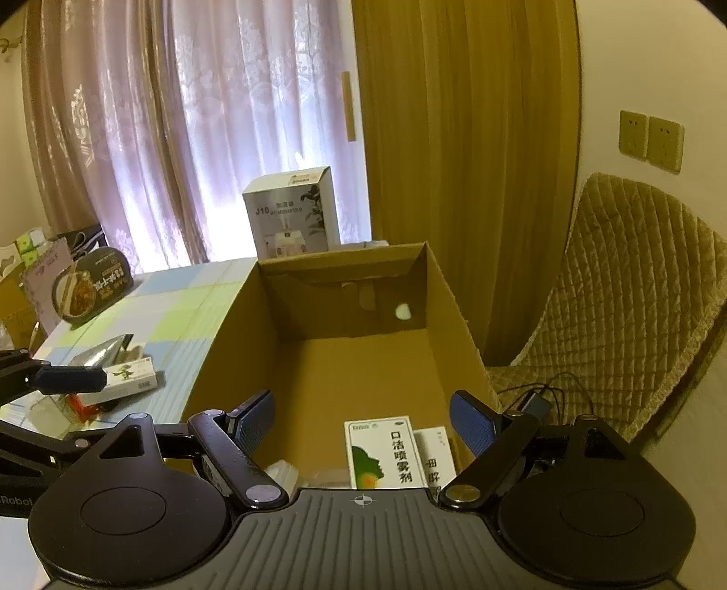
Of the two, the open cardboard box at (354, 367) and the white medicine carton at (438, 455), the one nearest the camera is the white medicine carton.
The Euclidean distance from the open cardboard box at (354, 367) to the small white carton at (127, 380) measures 0.311 m.
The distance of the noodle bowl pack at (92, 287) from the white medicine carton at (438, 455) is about 0.743 m.
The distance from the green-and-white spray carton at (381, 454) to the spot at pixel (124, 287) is 0.698 m.
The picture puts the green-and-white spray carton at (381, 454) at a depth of 0.249 m.
